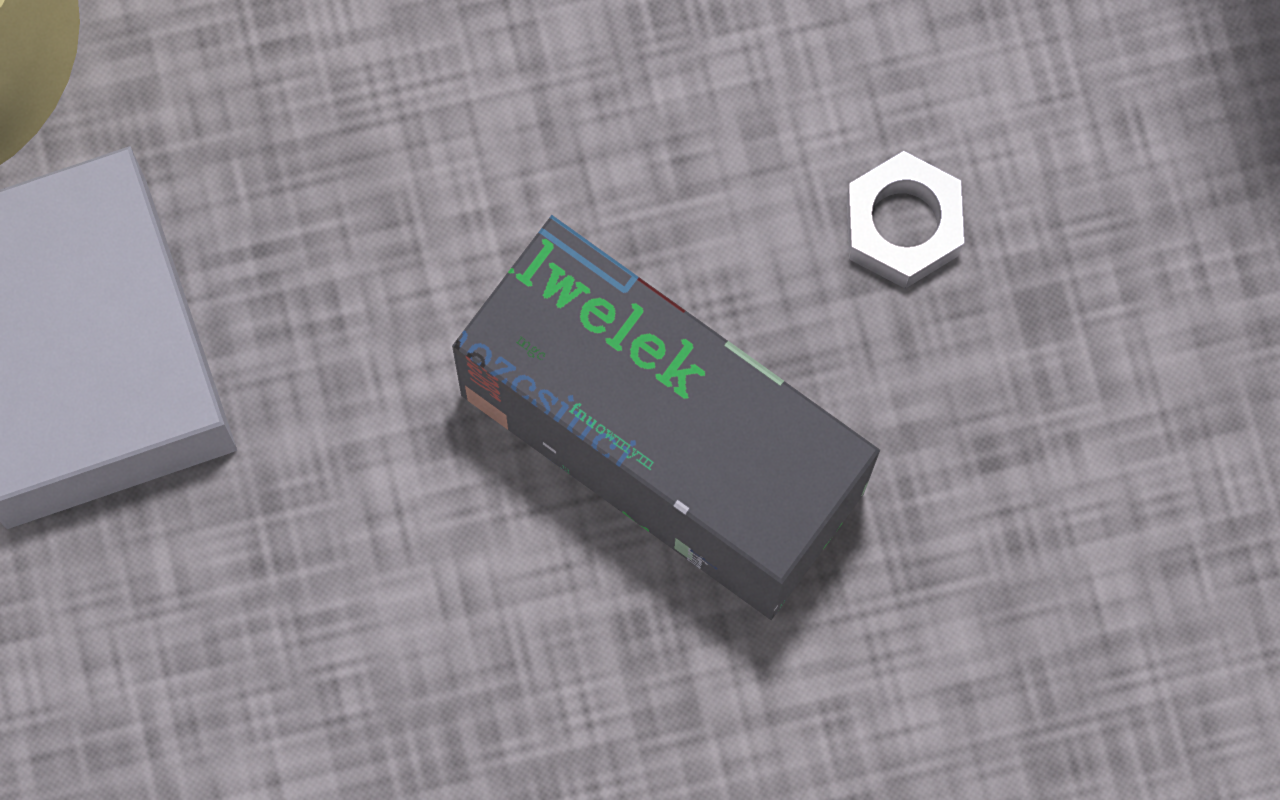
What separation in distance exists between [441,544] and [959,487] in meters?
0.12

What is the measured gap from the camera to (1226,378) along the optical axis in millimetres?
917

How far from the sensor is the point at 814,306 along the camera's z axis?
91.9 cm

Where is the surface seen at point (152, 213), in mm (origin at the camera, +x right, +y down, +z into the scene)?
(-110, -42, 888)

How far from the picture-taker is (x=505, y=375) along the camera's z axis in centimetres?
85.6

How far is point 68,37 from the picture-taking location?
3.004 feet

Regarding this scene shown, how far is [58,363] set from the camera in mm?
880

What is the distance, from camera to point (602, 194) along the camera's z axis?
3.031ft

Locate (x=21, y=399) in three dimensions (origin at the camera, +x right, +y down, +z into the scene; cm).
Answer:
(-13.8, 0.0, 87.9)

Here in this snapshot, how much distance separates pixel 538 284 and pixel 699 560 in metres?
0.08

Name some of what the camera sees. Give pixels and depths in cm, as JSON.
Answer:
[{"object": "nut", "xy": [921, 186], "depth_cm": 91.4}]

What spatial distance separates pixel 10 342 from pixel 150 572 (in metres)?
0.06

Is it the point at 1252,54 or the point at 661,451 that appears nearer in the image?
the point at 661,451

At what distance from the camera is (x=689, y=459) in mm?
853

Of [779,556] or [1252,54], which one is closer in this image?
[779,556]

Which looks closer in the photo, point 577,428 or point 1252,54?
point 577,428

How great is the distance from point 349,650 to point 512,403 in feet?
0.24

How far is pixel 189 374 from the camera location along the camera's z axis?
88.0 centimetres
